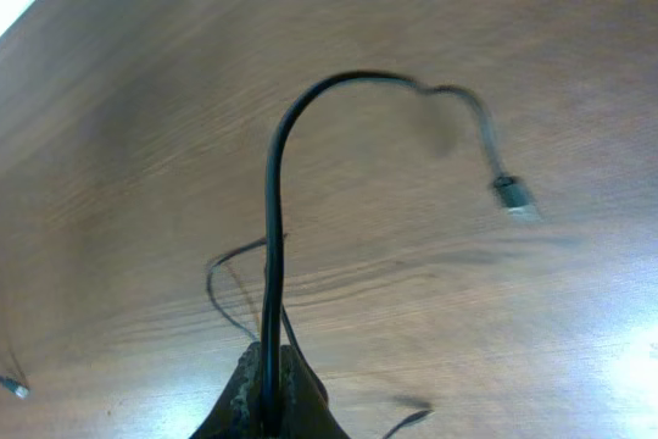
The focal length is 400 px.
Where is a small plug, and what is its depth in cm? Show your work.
Pixel: (516, 199)
Edge pixels: (502, 176), (529, 221)
Apparent size = sqrt((529 - 502)**2 + (221 - 176)**2) = 52 px
Real size ~ 3.6 cm
Depth = focal length * real size / apparent size = 400 * 3.6 / 52 = 27.7 cm
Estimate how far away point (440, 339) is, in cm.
31.3
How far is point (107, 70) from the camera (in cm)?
42.4
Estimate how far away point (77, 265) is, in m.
0.496
